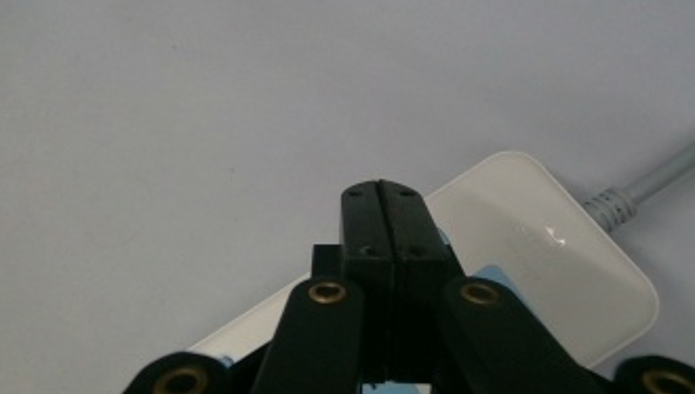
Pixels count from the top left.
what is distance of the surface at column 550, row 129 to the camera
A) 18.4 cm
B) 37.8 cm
A
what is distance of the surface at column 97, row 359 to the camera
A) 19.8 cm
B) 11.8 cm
A
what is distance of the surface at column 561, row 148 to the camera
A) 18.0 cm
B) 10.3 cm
A
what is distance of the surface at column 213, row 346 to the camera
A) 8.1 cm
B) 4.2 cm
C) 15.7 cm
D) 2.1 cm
C
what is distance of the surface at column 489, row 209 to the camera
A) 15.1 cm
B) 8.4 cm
A
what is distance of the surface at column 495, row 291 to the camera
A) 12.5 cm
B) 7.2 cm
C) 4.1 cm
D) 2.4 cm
B
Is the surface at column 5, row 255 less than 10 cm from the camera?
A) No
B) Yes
A
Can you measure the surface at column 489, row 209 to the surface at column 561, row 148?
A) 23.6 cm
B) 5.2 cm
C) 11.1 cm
B
